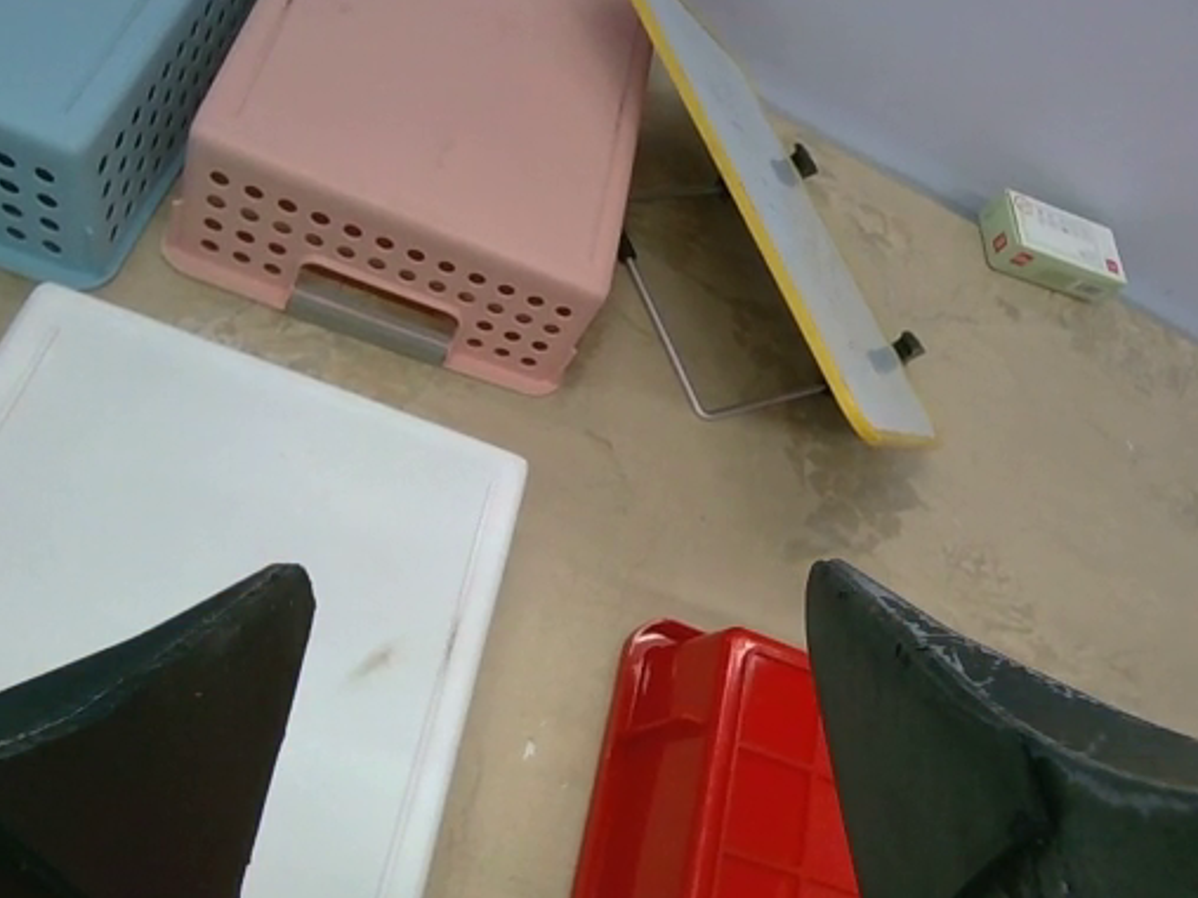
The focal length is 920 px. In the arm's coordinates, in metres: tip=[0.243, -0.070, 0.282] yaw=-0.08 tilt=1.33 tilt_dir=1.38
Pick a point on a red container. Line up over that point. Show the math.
Red container: pixel (718, 880)
Where the gripper would land: (353, 748)
Offset right in the image: about 0.140 m
Offset up in the image: about -0.038 m
Image right, in the arm's axes = (cos(yaw), sin(yaw)) = (cos(-0.08), sin(-0.08)) = (0.997, -0.080)
Image up, in the arm's axes = (-sin(yaw), cos(yaw)) = (0.080, 0.997)
Move = offset right * image right + offset up * image up = 0.140 * (0.997, -0.080) + (-0.038) * (0.080, 0.997) = (0.137, -0.049) m
Target = tip + move = (0.243, -0.070) + (0.137, -0.049) = (0.380, -0.119) m
Distance to move = sqrt(0.137^2 + (-0.049)^2) = 0.145 m
Lined up before the move (within 0.02 m)? 0.145 >= 0.02, so no
